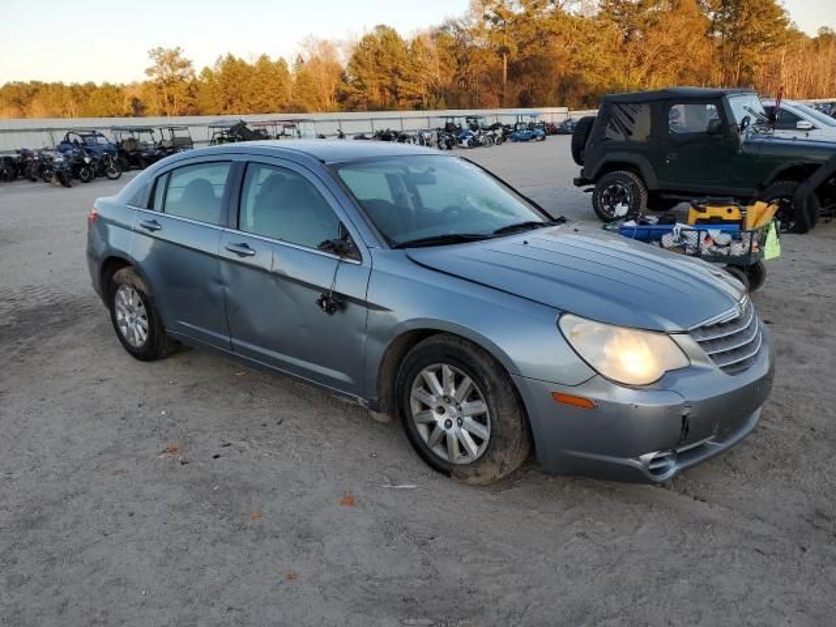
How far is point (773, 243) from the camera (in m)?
6.465
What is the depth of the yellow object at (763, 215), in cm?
635.5
